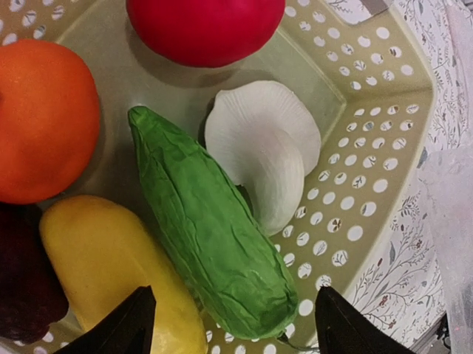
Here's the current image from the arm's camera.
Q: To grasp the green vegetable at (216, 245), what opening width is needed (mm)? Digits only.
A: 42
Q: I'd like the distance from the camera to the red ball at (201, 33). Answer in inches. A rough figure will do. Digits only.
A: 4
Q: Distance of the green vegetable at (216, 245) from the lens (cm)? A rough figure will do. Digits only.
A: 10
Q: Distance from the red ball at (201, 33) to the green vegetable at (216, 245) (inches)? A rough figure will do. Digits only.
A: 3
